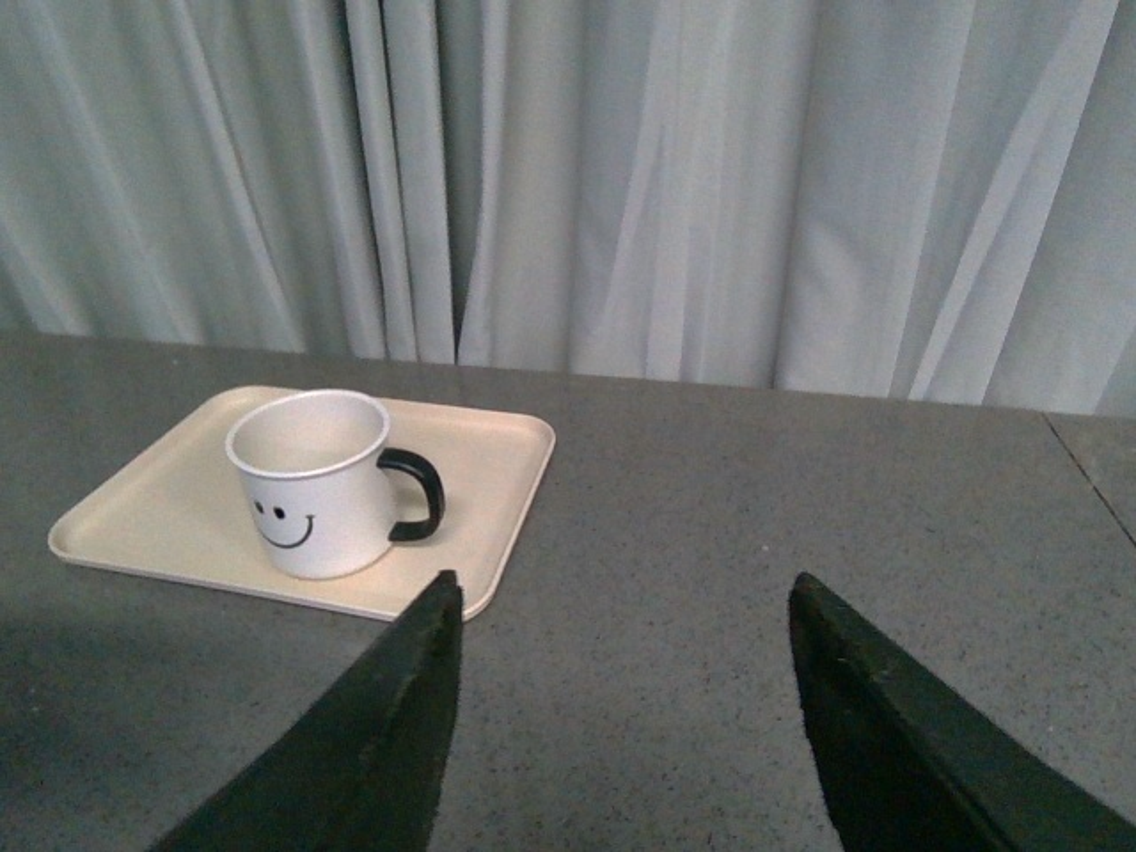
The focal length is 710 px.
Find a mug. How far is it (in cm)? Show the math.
Location: (309, 451)
Opposite edges: (300, 393), (374, 562)
Size in the image = sqrt((374 - 300)^2 + (562 - 393)^2) = 184 px
Physical size: about 12.1 cm
Depth = focal length * physical size / size in the image = 710 * 12.1 / 184 = 46.7 cm
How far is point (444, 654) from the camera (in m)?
0.087
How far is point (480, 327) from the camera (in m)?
0.670
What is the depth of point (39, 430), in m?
0.604
